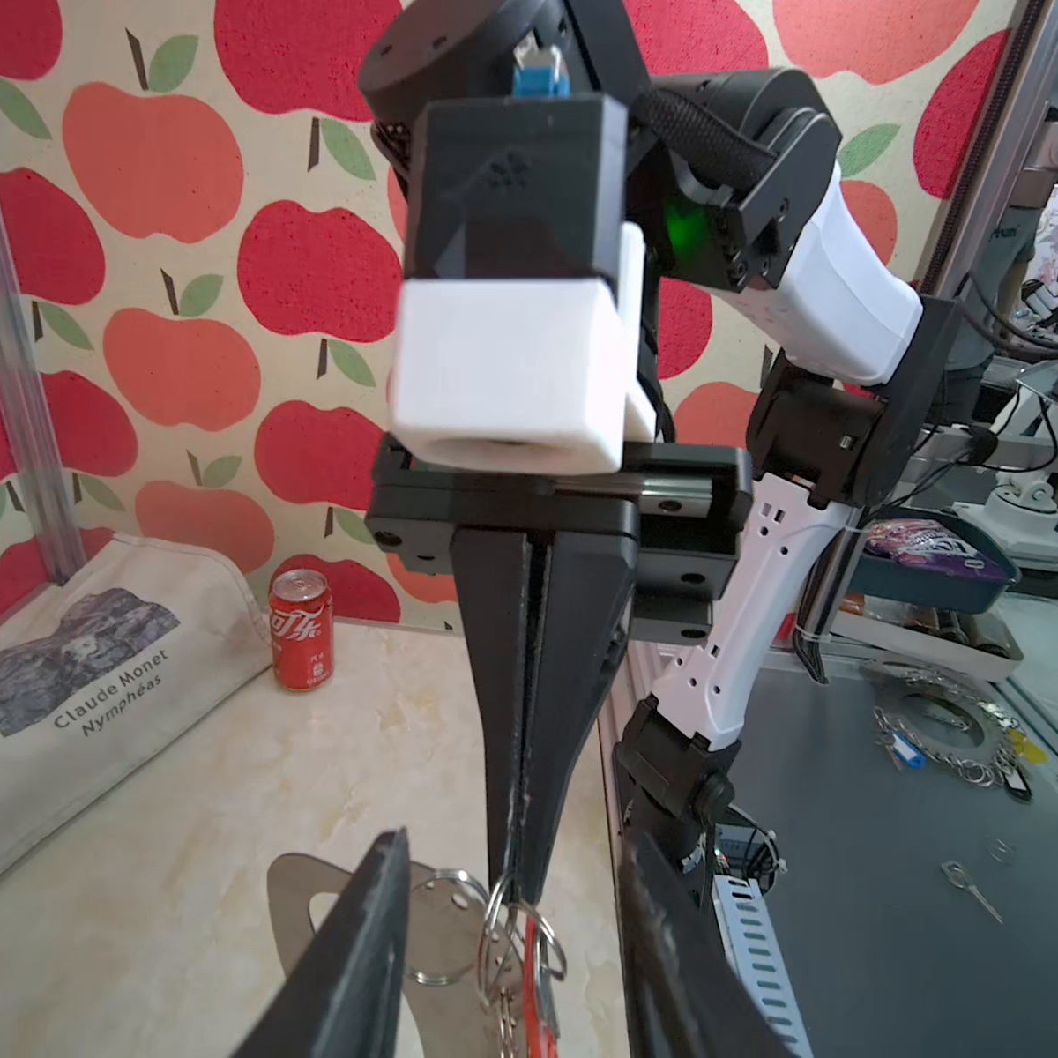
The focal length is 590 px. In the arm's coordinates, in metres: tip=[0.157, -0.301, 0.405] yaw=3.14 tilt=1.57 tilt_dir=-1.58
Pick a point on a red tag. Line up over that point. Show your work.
Red tag: at (535, 962)
Going straight down, the gripper lands: below the image
Offset right in the image ≈ 0.009 m
Offset up in the image ≈ 0.013 m
Image right, in the arm's axes = (cos(yaw), sin(yaw)) = (cos(3.14), sin(3.14)) = (-1.000, 0.002)
Image up, in the arm's axes = (-sin(yaw), cos(yaw)) = (-0.002, -1.000)
Move = offset right × image right + offset up × image up = 0.009 × (-1.000, 0.002) + 0.013 × (-0.002, -1.000) = (-0.009, -0.013) m
New position = tip + move = (0.157, -0.301) + (-0.009, -0.013) = (0.148, -0.314) m
Length of the move = √((-0.009)² + (-0.013)²) = 0.016 m
Already lined up (within 0.02 m)? 0.016 < 0.02, so yes
